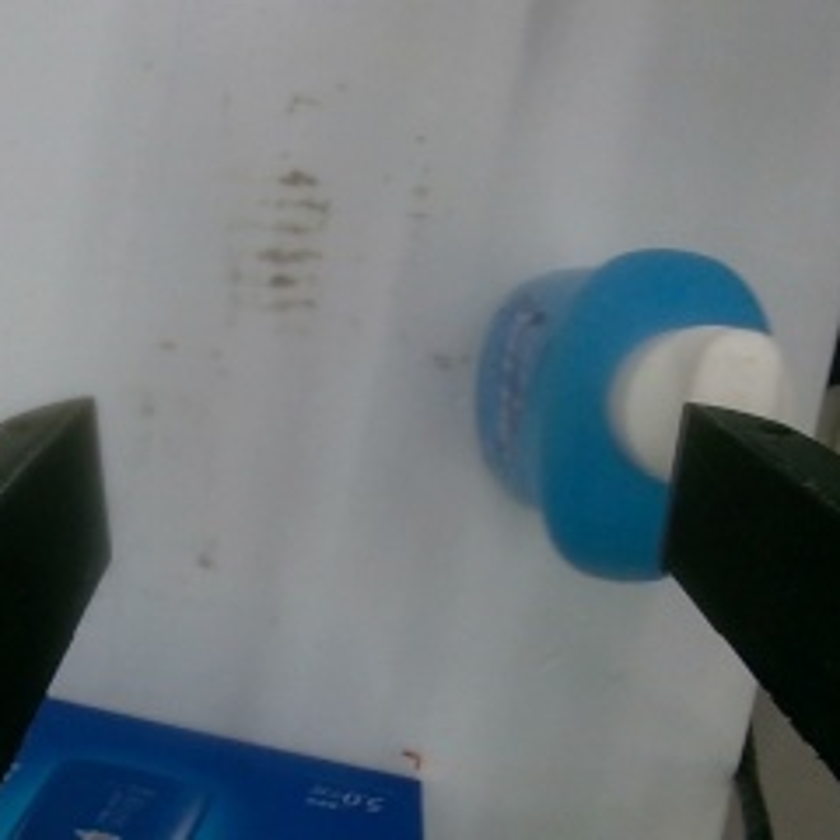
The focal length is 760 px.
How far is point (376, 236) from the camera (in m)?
0.34
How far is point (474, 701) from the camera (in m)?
0.35
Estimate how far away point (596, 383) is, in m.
0.17
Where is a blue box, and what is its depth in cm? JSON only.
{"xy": [113, 778], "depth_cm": 31.6}
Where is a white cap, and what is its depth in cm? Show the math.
Location: (712, 365)
Opposite edges: (614, 432), (779, 347)
Size in the image = √((779 - 614)² + (432 - 347)²) = 186 px
Real size ≈ 3.5 cm
Depth = focal length × real size / size in the image = 760 × 3.5 / 186 = 14.3 cm
